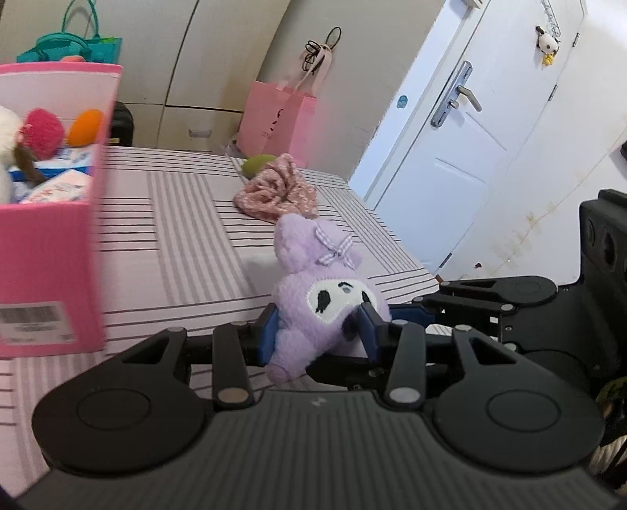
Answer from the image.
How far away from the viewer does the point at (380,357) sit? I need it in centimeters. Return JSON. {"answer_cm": 10.6}
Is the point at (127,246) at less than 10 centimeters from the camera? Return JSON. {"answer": false}
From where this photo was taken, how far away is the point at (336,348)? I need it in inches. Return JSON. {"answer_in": 5.8}
